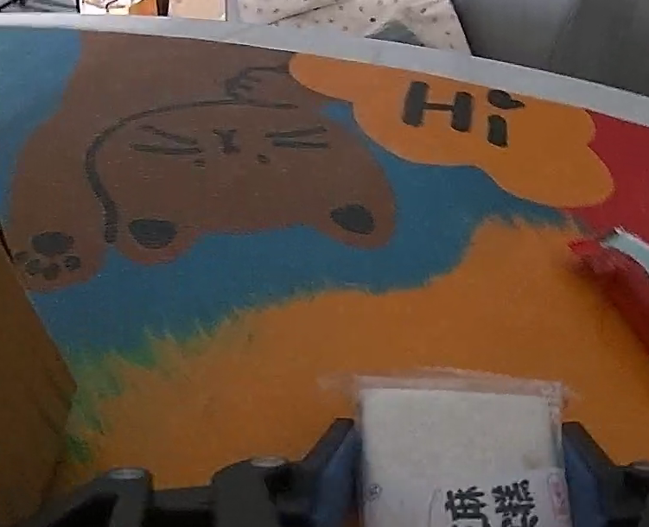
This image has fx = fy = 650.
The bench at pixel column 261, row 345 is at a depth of 191 millimeters.
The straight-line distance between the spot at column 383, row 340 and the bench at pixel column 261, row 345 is 37 millimeters.
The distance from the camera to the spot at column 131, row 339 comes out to 191 millimeters.
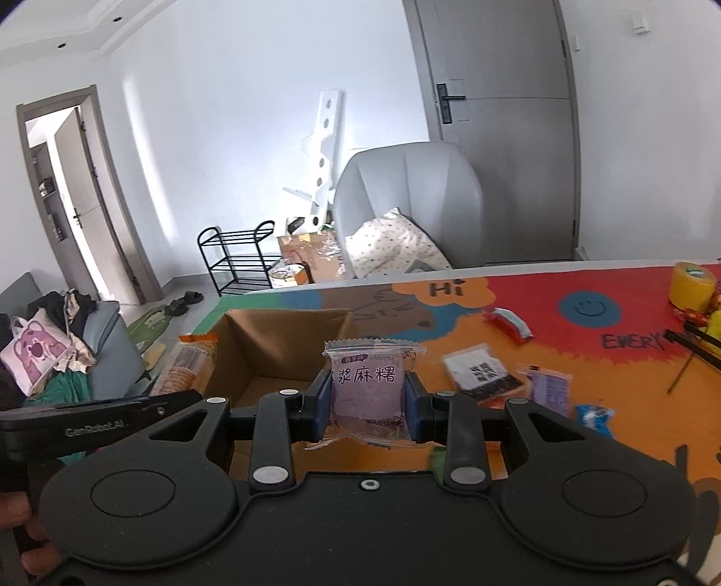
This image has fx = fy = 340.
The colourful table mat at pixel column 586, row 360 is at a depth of 316 millimeters.
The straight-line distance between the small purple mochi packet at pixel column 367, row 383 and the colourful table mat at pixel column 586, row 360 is 307 millimeters.
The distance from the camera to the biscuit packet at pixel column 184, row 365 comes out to 209 millimeters.
